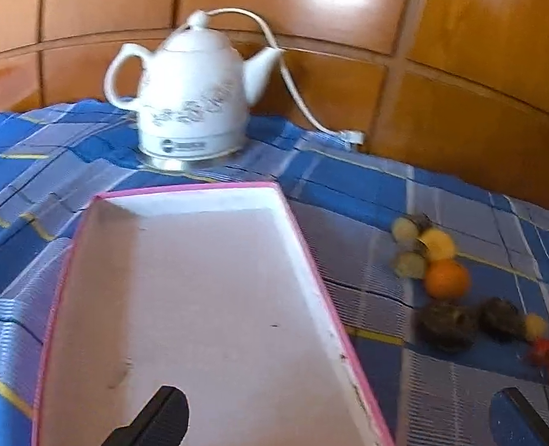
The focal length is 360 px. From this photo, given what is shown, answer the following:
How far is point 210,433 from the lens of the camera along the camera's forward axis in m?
0.178

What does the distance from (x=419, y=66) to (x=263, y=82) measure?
0.811 feet

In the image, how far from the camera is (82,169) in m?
0.424

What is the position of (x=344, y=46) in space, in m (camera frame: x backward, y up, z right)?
(-0.518, 0.283, 0.098)

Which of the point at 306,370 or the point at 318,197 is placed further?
the point at 318,197

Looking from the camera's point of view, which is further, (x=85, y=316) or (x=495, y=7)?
(x=495, y=7)

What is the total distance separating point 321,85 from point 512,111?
31.4cm

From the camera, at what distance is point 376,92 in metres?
0.538

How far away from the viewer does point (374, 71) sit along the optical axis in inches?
20.51

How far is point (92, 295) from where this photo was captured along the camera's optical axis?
0.850ft

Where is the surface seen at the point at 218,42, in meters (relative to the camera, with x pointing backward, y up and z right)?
(-0.411, 0.228, -0.078)

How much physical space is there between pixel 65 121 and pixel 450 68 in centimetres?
69.6

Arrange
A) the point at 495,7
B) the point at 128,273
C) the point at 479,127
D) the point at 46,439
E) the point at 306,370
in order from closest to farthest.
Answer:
the point at 46,439 → the point at 306,370 → the point at 128,273 → the point at 495,7 → the point at 479,127

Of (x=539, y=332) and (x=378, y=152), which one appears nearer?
(x=539, y=332)

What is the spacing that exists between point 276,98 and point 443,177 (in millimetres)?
305

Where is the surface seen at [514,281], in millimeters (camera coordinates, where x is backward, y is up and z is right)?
(-334, -58, 265)

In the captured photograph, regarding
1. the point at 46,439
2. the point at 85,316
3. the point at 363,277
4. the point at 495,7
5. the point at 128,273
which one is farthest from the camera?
the point at 495,7

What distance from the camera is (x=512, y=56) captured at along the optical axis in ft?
1.408

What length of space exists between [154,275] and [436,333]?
22.8 centimetres

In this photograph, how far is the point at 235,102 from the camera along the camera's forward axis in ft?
1.425

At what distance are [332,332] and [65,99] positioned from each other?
0.811 meters

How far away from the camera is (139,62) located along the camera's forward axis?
0.626 metres

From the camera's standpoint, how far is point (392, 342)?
250 millimetres
